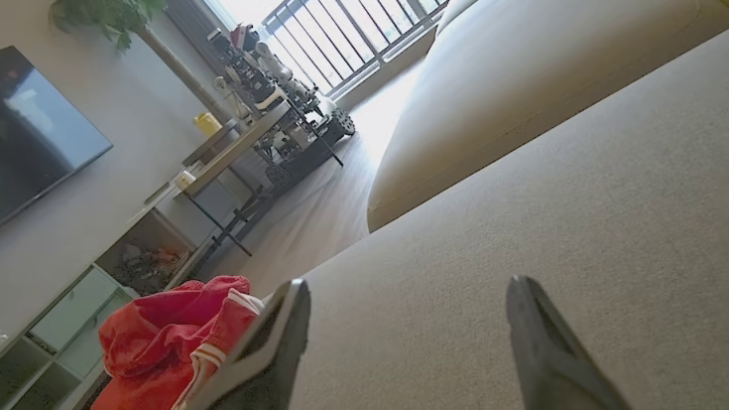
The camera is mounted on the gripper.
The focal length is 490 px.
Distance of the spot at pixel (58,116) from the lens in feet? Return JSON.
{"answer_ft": 9.0}
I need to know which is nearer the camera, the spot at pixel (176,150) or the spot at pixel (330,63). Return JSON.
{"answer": "spot at pixel (176,150)"}
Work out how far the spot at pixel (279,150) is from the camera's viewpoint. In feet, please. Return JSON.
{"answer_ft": 10.6}
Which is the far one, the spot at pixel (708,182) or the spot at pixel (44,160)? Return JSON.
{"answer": "spot at pixel (44,160)"}
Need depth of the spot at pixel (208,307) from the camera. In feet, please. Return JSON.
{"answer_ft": 1.9}
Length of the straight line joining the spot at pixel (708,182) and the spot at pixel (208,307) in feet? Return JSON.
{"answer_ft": 1.7}
